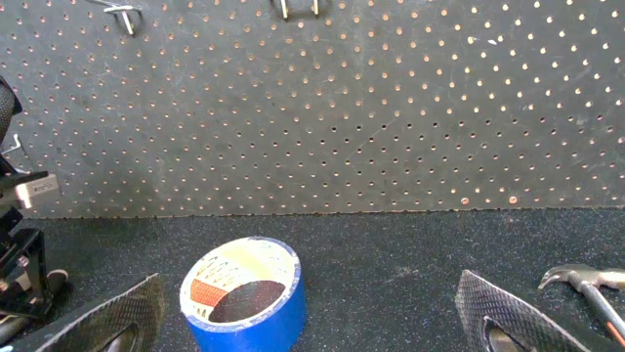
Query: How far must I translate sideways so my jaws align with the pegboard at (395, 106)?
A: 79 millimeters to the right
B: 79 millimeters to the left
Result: A
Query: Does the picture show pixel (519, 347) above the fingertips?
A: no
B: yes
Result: A
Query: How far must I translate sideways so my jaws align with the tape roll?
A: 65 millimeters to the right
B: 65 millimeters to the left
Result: B
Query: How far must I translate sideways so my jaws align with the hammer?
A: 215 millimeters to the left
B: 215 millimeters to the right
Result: B
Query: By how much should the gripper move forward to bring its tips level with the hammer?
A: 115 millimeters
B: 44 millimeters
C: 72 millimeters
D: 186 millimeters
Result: A
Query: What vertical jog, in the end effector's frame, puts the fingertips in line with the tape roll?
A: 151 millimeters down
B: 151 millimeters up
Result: A
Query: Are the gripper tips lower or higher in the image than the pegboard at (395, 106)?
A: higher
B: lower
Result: B
